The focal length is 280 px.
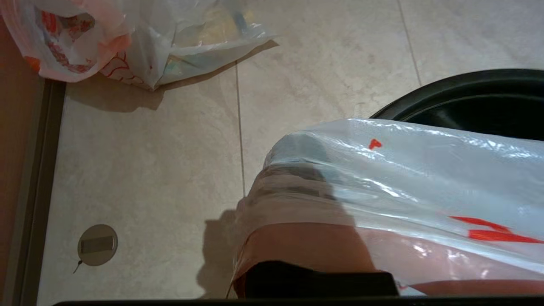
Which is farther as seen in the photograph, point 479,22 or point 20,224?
point 479,22

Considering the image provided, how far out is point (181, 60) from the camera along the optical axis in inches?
17.02

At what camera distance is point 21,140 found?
1.348 ft

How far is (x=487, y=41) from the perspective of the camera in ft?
1.635

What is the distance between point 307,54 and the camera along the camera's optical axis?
0.495m

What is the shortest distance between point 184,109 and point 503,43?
0.585 metres

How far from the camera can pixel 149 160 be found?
0.443 metres

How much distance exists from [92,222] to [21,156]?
0.144 meters

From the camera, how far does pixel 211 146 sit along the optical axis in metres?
0.447

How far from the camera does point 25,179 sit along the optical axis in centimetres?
40.6

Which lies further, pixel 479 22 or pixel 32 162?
pixel 479 22

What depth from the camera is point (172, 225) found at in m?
0.414

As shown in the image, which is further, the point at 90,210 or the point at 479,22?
the point at 479,22

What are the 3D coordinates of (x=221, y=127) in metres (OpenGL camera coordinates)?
(-0.083, 0.048, -0.457)

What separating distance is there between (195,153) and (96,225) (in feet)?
0.599

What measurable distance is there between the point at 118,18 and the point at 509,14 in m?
0.663

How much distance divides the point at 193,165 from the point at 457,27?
21.31 inches

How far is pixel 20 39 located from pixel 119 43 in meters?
0.198

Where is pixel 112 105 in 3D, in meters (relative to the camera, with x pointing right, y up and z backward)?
(-0.275, 0.088, -0.472)

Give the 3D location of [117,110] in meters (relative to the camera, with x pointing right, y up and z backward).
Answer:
(-0.266, 0.079, -0.469)

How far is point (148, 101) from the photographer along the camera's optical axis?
1.552ft
